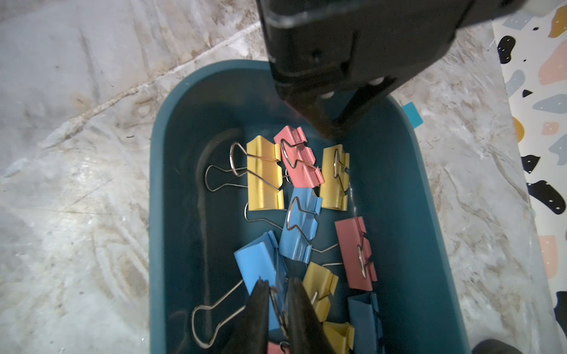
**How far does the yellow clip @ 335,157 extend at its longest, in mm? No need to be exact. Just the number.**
52

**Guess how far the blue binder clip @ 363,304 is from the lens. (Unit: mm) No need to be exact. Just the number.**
165

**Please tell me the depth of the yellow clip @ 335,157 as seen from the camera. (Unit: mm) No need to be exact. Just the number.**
173

